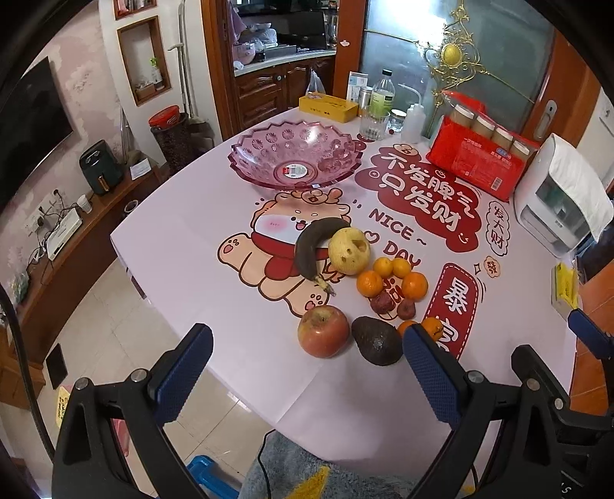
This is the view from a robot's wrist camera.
Tell me: is the dark avocado closer to or farther from the camera than the yellow box @ column 328, row 108? closer
Imagine sliding the yellow pear @ column 349, row 251 to where the bottle @ column 382, row 96 is: how far left/right, up/down and forward/back does it go, by the camera's axes? Give it in mm. right: 173 millimetres; up: 490 millimetres; forward: 237 millimetres
If the yellow box @ column 328, row 108 were pushed to the red apple, would it move closer to the viewer or farther from the viewer? closer
In this photo, which way must the dark avocado travel vertically to reach the dark banana: up or down? up
